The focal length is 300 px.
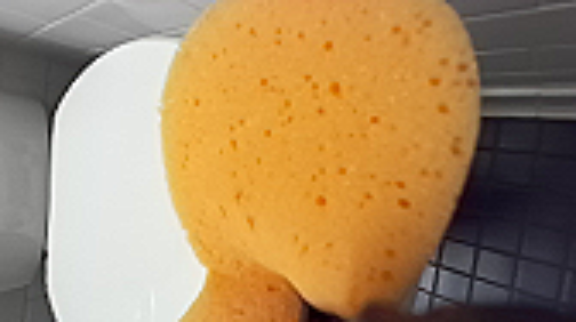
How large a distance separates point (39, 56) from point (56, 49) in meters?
0.130

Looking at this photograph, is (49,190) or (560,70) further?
(49,190)

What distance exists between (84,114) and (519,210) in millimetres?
635

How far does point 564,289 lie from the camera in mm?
417

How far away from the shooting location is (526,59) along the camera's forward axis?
0.958ft

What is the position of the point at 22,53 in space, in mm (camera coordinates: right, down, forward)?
(-534, -230, 616)

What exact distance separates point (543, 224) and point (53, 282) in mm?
705

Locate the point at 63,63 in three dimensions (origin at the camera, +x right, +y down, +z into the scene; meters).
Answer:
(-0.487, -0.226, 0.669)

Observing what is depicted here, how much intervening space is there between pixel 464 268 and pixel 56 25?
2.329 feet

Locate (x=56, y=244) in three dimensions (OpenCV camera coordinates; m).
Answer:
(-0.314, 0.114, 0.418)

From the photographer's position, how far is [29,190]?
0.494m

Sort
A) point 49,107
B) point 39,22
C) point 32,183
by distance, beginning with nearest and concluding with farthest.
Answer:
point 39,22 → point 32,183 → point 49,107

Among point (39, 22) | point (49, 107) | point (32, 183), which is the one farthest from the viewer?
point (49, 107)

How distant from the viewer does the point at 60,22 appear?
383mm

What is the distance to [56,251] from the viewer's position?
41.5 cm

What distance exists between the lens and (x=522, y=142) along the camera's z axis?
0.454 meters

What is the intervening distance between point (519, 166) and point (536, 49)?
10.08 inches

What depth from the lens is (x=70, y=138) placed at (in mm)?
403

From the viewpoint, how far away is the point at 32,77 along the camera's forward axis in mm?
631

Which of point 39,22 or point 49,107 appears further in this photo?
point 49,107

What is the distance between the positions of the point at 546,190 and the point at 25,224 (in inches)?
32.25

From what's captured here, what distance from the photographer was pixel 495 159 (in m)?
0.474

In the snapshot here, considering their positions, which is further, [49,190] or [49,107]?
[49,107]
